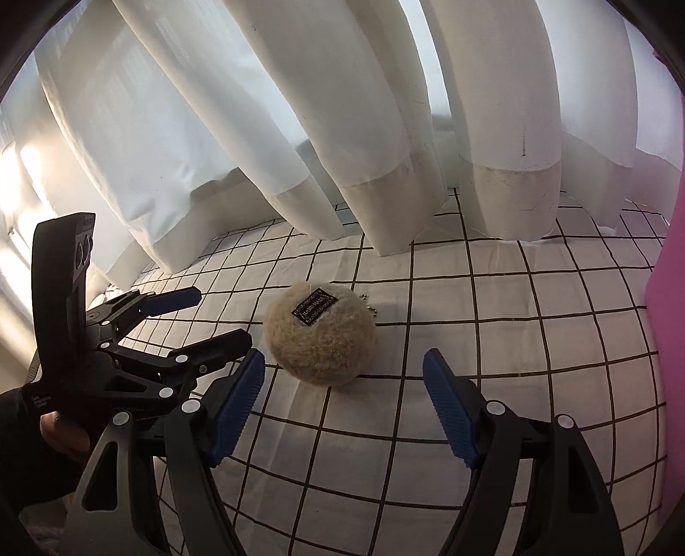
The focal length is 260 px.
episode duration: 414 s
Estimate depth: point (x=182, y=427). A rough figure will do.
That's 62 millimetres.
i need the depth for point (x=250, y=508)
A rough figure will do.
Point (x=250, y=508) sits about 124 millimetres away.
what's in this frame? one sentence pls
A fluffy beige ball with a dark label sits on a white cloth with a black grid pattern, with gripper fingers around it and white curtains behind.
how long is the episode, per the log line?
The episode is 414 s long.
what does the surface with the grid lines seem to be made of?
Fabric, maybe cotton
Find the depth of the dark label at (x=315, y=309). A rough figure will do.
Somewhere near 154 millimetres.
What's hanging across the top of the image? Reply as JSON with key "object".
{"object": "white curtains"}
